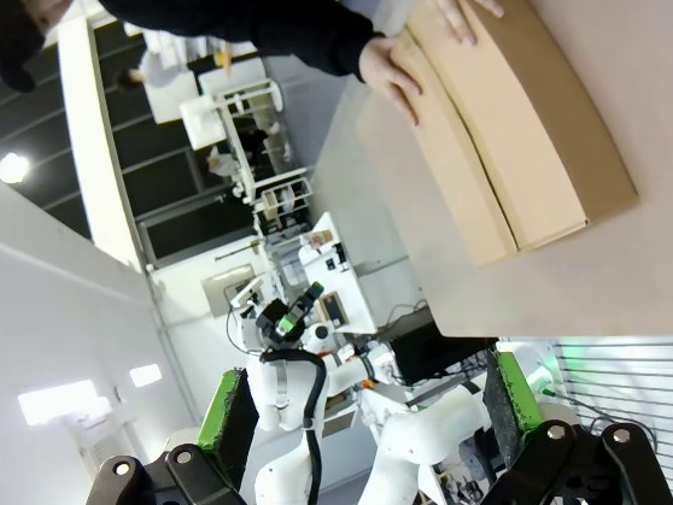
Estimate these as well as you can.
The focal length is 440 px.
(1) Can you tell how far the box located at (519, 128) is from the camera?
Solution: Roughly 0.44 metres.
(2) Can you tell how far the surface at (202, 363) is from the camera?
Solution: Roughly 5.21 metres.
(3) Can you tell how far the surface at (33, 422) is from the camera?
Solution: Roughly 1.74 metres.
(4) Can you tell how far the surface at (624, 386) is from the camera?
Solution: Roughly 0.66 metres.
(5) Can you tell how far the surface at (121, 134) is from the camera?
Solution: Roughly 5.48 metres.
(6) Can you tell how far the surface at (549, 379) is from the camera?
Solution: Roughly 0.86 metres.
(7) The surface at (98, 423) is how far from the camera?
Solution: Roughly 2.43 metres.
(8) What depth does the camera see the surface at (188, 153) at?
Solution: Roughly 5.71 metres.
